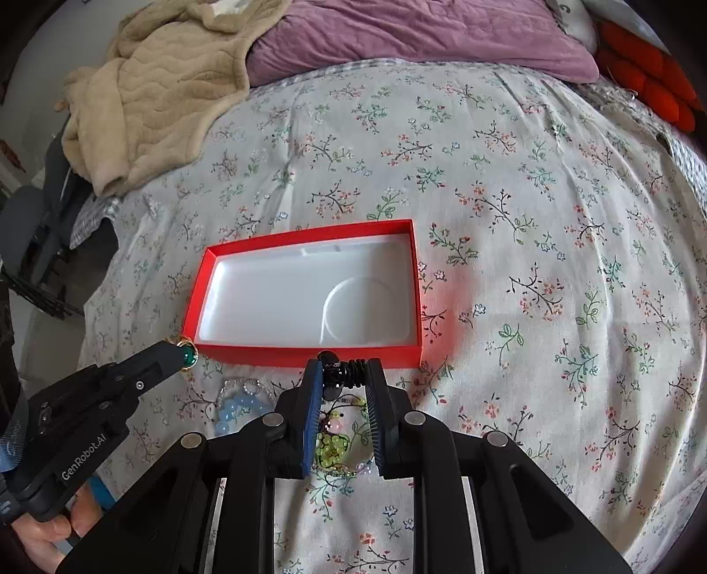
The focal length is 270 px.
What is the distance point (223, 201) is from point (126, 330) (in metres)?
0.243

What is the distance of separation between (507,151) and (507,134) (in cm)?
3.1

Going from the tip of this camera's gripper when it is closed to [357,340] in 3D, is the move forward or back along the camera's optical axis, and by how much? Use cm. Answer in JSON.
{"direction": "forward", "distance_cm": 5.3}

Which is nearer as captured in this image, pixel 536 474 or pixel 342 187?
pixel 536 474

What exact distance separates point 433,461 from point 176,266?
1.180ft

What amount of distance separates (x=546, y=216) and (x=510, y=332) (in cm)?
13.3

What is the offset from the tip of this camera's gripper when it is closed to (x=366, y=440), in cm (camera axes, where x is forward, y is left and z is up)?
(5.2, -1.4, -6.9)

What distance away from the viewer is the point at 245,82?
1.452 feet

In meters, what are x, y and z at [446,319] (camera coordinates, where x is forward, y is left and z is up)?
(0.203, -0.079, -0.016)

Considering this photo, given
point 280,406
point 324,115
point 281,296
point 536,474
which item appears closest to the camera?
point 536,474

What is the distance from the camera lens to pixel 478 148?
0.838 feet

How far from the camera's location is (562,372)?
0.506 ft

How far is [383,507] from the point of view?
0.155 metres

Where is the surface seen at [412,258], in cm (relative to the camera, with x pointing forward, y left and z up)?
(18.3, -4.6, 2.8)

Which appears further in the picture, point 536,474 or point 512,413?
point 512,413

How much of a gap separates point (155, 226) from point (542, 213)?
595 millimetres

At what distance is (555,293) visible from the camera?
17.9cm

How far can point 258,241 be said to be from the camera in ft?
0.712

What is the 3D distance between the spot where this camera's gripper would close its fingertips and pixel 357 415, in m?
0.080

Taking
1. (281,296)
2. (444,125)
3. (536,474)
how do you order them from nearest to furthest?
(536,474)
(281,296)
(444,125)

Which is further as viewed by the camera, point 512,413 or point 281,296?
point 281,296

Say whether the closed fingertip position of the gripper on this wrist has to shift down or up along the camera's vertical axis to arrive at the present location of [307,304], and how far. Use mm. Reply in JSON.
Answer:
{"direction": "up", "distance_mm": 32}

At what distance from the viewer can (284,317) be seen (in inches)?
7.91

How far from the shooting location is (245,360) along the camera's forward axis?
210mm

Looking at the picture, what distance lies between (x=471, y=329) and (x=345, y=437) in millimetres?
124

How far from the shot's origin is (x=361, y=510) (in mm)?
157

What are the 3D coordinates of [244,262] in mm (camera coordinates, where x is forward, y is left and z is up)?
(228, 90, 32)
